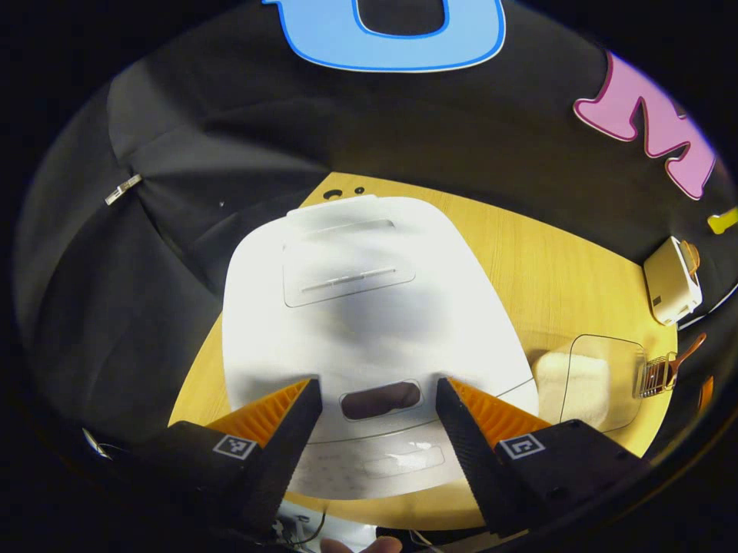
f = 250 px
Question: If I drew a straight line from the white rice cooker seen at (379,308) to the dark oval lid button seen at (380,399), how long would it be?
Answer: 8.0 centimetres

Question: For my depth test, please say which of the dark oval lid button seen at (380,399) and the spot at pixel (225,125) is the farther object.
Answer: The spot at pixel (225,125)

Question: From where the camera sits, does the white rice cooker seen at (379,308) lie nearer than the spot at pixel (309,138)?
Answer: Yes

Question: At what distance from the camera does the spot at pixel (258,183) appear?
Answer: 57.1 centimetres

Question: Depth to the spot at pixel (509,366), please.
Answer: 15.3 centimetres

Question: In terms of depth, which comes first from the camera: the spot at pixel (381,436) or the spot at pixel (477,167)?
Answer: The spot at pixel (381,436)

